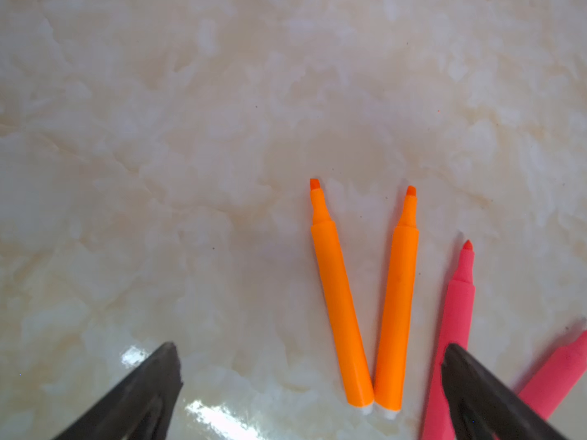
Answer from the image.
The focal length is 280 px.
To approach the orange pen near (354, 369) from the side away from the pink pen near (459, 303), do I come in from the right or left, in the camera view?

Left

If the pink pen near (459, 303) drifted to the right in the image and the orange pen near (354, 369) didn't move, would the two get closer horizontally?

No

